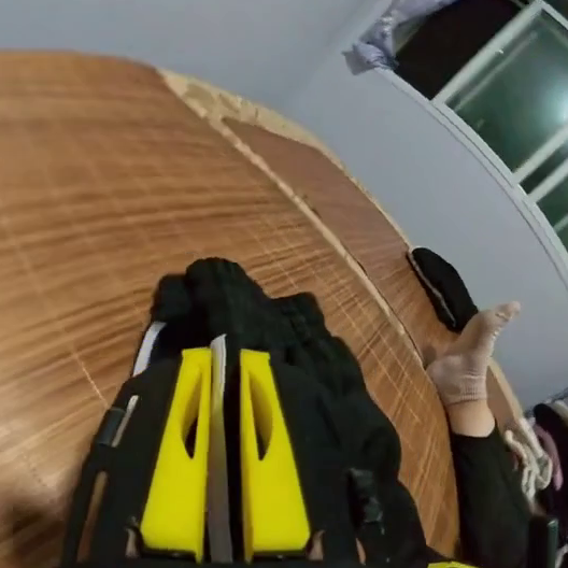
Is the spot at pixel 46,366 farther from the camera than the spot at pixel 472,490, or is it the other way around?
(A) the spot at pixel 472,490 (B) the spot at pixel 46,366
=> (A)
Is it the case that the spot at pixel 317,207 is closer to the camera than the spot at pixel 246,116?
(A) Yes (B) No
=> (A)
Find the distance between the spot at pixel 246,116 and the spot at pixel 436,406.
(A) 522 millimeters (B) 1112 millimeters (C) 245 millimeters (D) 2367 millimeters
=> (B)
